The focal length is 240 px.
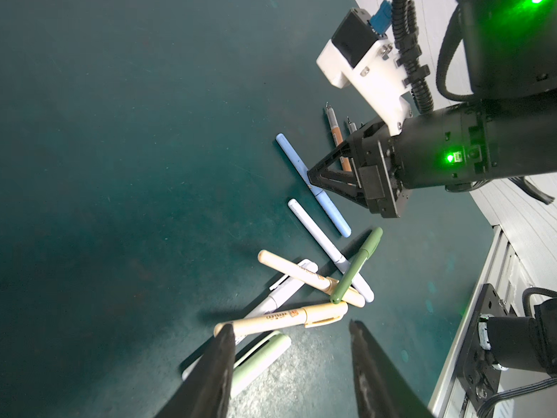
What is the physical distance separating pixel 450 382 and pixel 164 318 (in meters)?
0.346

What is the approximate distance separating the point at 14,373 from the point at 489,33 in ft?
0.972

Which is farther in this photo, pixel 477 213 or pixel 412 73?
pixel 477 213

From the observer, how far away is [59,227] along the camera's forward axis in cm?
16.7

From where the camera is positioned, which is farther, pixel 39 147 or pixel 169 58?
pixel 169 58

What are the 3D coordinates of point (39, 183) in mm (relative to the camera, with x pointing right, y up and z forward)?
(-159, 16, 169)

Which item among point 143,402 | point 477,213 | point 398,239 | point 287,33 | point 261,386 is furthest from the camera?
point 477,213

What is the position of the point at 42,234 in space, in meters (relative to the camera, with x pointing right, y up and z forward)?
(-0.150, -0.015, 0.162)

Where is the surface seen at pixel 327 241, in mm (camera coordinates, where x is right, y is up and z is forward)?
(54, -33, 258)

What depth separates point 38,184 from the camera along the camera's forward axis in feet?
0.553

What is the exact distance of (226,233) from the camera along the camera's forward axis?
22.0 centimetres

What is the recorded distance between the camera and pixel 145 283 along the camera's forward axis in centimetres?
18.0

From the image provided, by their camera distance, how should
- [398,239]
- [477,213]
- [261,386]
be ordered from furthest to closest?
[477,213] → [398,239] → [261,386]

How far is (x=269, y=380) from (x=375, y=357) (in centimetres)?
15.3

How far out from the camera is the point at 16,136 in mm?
171

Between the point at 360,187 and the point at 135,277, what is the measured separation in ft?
0.639

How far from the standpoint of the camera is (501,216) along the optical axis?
1.739 ft

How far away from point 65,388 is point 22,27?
245 mm

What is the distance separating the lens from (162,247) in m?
0.192

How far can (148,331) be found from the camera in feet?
0.565

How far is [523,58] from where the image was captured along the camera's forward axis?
104 mm

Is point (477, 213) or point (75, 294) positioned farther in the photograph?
point (477, 213)

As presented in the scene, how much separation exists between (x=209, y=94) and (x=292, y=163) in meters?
0.114
